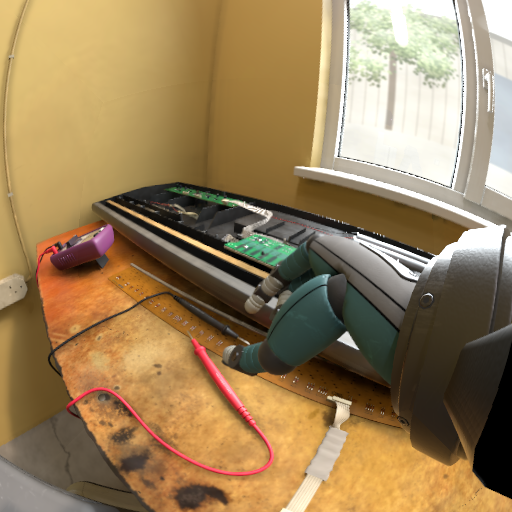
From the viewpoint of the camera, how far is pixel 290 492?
102 mm

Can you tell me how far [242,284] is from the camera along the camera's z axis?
0.26 meters

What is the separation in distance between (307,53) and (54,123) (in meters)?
0.80

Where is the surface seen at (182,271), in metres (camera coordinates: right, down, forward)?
(-0.103, 0.022, 0.307)

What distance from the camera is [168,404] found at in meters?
0.17

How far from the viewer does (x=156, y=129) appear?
0.67 metres

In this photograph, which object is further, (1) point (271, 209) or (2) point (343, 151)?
(2) point (343, 151)

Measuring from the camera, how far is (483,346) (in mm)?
14

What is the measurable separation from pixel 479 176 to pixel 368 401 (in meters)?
0.70

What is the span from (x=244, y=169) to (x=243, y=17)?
68.6cm

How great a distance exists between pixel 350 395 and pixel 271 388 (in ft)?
0.27

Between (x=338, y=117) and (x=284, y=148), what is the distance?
0.722 ft

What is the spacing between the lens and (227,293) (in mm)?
262

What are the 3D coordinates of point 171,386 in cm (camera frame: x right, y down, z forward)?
(-8.2, 12.6, 18.4)

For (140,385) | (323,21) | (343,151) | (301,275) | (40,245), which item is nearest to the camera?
(301,275)

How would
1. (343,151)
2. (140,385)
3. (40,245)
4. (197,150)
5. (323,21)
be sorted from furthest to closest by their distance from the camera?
(343,151) > (197,150) > (323,21) > (40,245) > (140,385)

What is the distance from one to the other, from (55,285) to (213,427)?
352mm

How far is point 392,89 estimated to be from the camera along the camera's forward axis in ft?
4.96

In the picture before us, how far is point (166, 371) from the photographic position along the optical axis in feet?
0.65

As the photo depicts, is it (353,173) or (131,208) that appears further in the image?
(353,173)

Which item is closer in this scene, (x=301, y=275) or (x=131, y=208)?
(x=301, y=275)

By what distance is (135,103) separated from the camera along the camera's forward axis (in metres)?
0.56

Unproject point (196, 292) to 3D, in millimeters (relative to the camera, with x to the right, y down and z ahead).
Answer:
(-87, 53, 321)
